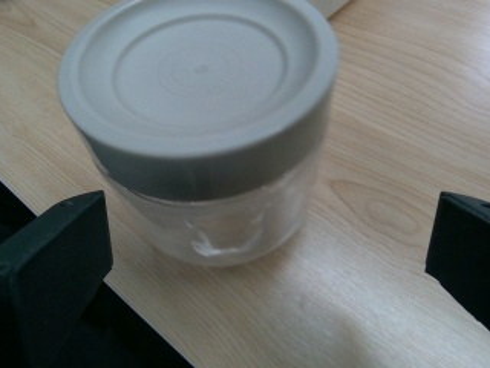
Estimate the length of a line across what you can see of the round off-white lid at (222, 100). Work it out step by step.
Physical size ≈ 6.8 cm
Endpoints: (62, 100), (326, 100)
Size in the image = 326 - 62 = 264 px
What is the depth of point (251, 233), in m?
0.123
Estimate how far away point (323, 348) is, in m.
0.128
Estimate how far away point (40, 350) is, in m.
0.061
